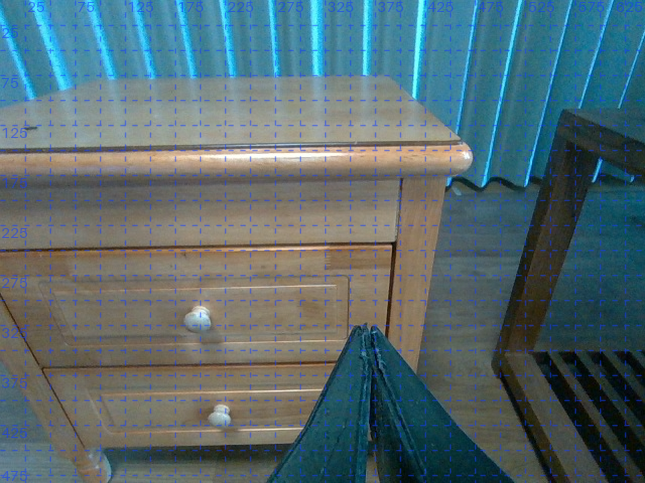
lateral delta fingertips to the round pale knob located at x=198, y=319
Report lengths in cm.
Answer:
left by 12.6
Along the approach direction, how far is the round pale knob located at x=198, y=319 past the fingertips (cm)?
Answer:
21.7
